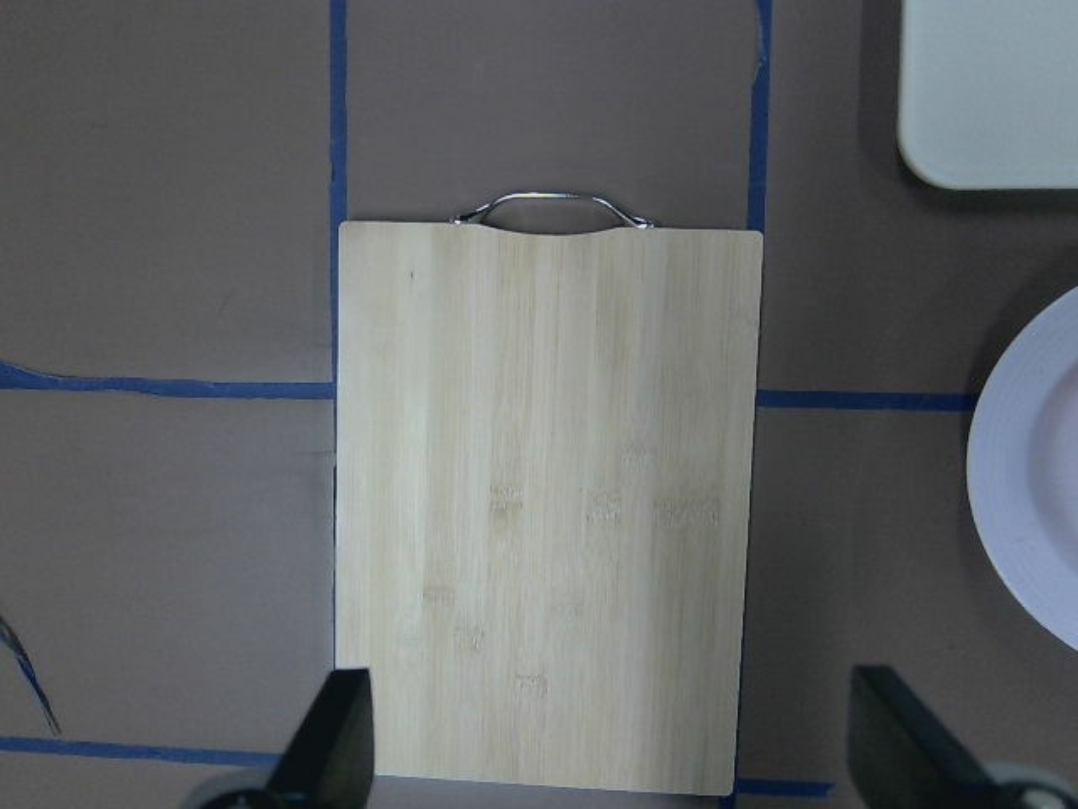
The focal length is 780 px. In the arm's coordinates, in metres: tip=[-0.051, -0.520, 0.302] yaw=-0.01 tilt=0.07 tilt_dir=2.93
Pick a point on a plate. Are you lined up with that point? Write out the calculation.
Plate: at (1023, 433)
Going straight down, the gripper lands at: (598, 458)
Gap right in the picture ≈ 0.231 m
Gap up in the picture ≈ 0.016 m
Picture right, in the arm's axes = (cos(yaw), sin(yaw)) = (cos(-0.01), sin(-0.01)) = (1.000, -0.010)
Picture up, in the arm's axes = (-sin(yaw), cos(yaw)) = (0.010, 1.000)
Move = gap right × picture right + gap up × picture up = 0.231 × (1.000, -0.010) + 0.016 × (0.010, 1.000) = (0.231, 0.014) m
Target = tip + move = (-0.051, -0.520) + (0.231, 0.014) = (0.180, -0.506) m
Length of the move = √(0.231² + 0.014²) = 0.231 m
Lined up (within 0.02 m)? 0.231 ≥ 0.02, so no
